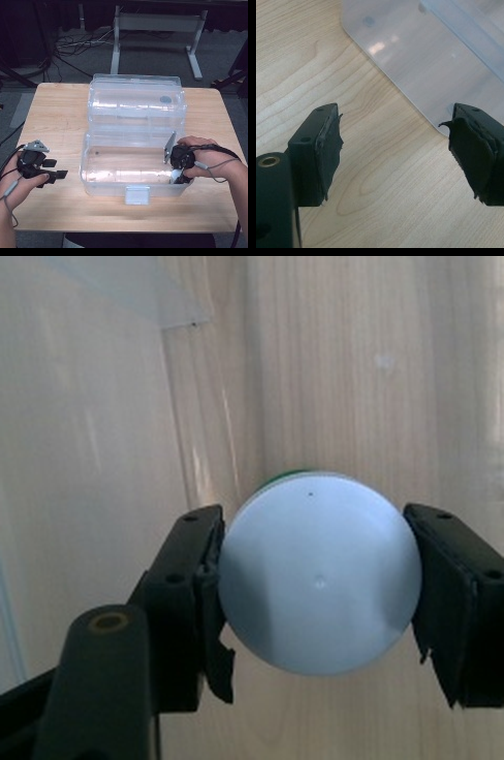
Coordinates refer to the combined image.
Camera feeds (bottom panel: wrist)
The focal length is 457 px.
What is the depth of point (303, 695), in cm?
16.5
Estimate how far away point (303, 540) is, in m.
0.087
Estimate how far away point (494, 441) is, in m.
0.142
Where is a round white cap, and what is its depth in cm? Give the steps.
Location: (316, 588)
Endpoints: (320, 473), (320, 675)
Size in pixels = 675 − 473 = 202 px
Real size ≈ 3.9 cm
Distance from the camera = focal length × real size / size in pixels = 457 × 3.9 / 202 = 8.8 cm
